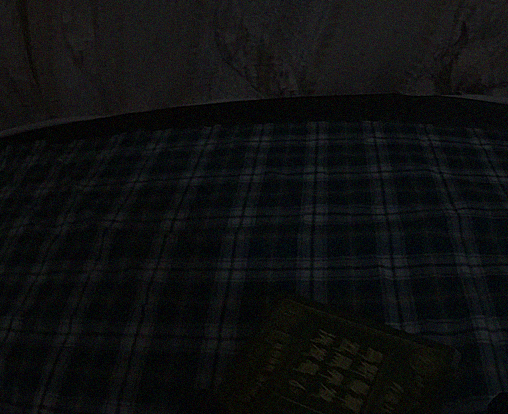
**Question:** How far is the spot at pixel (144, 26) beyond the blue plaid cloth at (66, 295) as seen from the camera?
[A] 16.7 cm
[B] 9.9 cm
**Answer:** B

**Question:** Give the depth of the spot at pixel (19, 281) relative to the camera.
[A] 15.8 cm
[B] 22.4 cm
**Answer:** B

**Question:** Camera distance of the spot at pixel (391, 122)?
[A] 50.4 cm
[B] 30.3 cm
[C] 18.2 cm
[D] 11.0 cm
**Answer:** B

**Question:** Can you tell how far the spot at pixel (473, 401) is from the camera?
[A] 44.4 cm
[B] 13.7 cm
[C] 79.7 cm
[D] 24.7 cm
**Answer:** B

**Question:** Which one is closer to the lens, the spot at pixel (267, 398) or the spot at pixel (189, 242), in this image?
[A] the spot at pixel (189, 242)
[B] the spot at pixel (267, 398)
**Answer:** B

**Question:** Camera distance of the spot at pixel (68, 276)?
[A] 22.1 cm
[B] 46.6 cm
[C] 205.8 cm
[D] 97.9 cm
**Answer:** A

